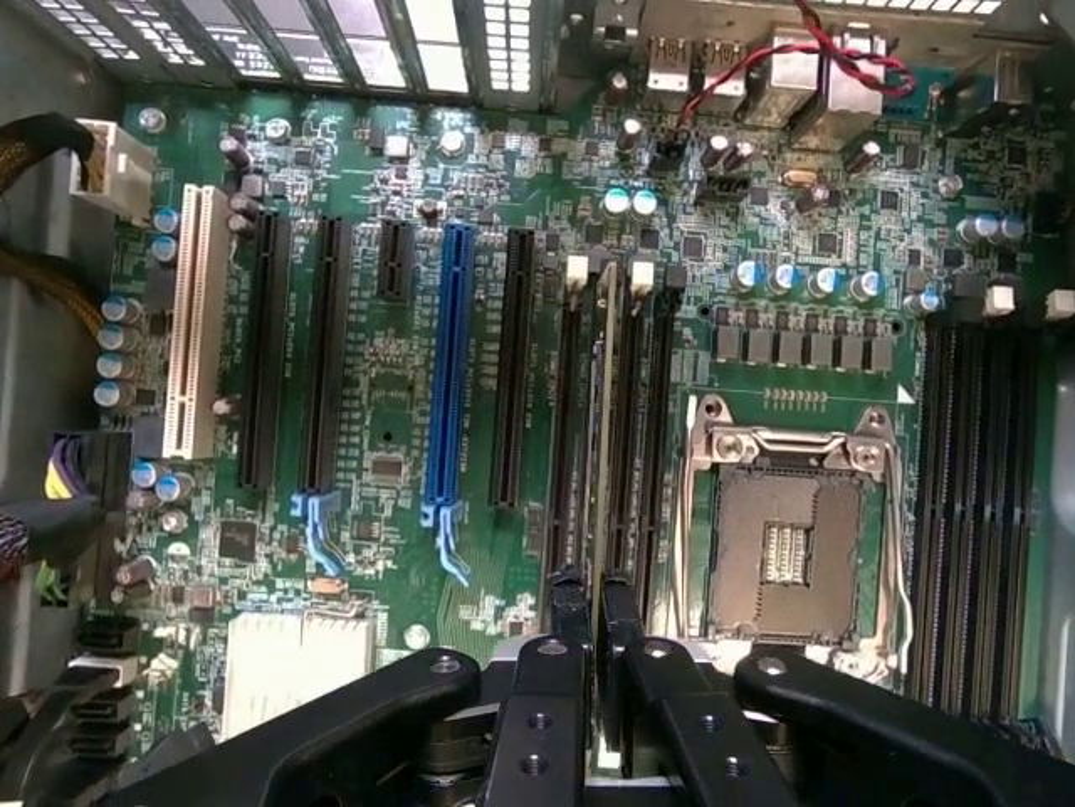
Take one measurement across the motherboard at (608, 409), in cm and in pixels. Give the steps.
Physical span ≈ 27.5 cm
Opposite edges: (104, 419), (924, 403)
Span in the image = √((924 − 104)² + (419 − 403)²) = 820 px
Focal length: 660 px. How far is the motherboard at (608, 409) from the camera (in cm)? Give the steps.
Depth = focal length × physical span / span in the image = 660 × 27.5 / 820 = 22.1 cm
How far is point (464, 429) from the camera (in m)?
0.220
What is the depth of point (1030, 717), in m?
0.219
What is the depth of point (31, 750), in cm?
18.0
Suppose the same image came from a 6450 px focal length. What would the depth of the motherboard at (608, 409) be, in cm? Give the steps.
Depth = focal length × physical span / span in the image = 6450 × 27.5 / 820 = 216.3 cm
